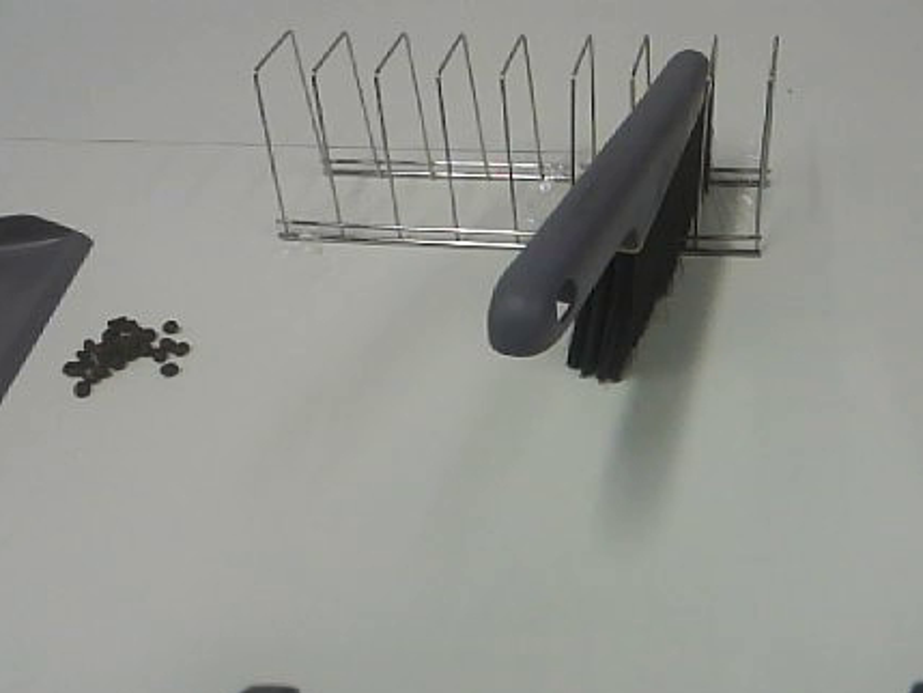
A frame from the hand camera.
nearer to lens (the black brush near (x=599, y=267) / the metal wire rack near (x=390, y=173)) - The black brush.
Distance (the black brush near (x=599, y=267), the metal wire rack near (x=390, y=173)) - 29.3 cm.
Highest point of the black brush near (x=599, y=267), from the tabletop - 13.3 cm.
